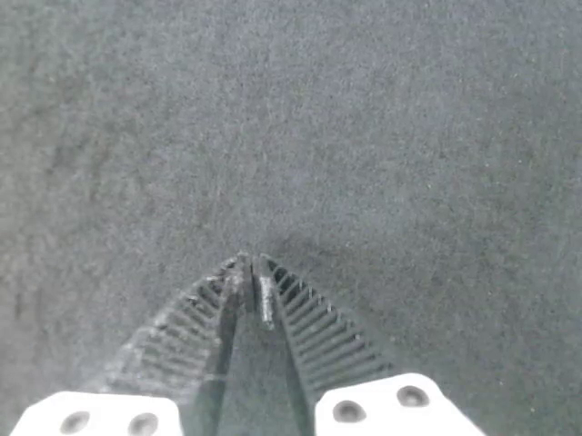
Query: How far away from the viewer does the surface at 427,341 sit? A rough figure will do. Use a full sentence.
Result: Along the camera's viewing axis, the surface at 427,341 is 13 cm out.
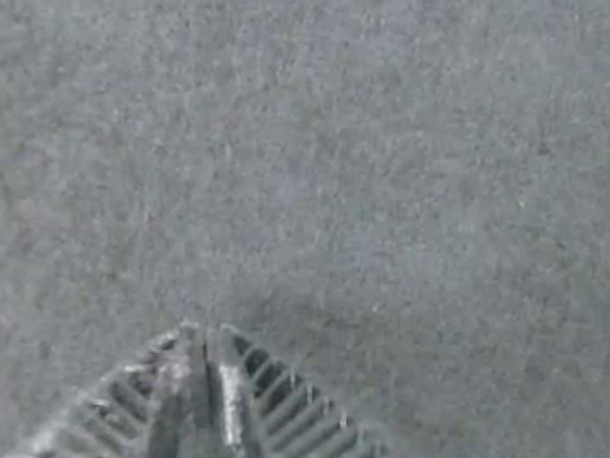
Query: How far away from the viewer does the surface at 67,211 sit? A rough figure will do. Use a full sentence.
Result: Along the camera's viewing axis, the surface at 67,211 is 13 cm out.
